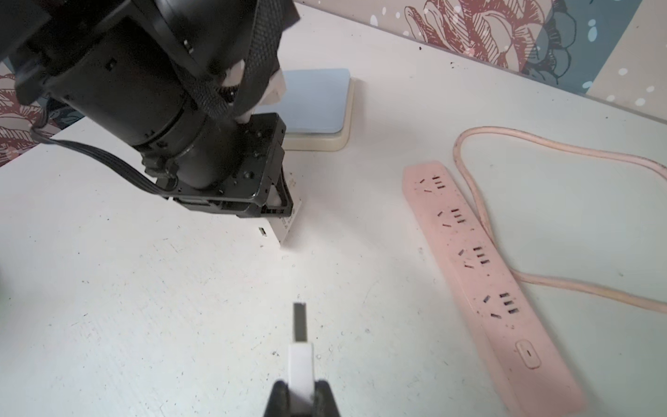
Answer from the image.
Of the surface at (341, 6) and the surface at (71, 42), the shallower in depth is the surface at (71, 42).
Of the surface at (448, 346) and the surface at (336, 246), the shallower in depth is the surface at (448, 346).
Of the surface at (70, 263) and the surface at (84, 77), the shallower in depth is the surface at (84, 77).
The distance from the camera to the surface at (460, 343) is 0.279 m.
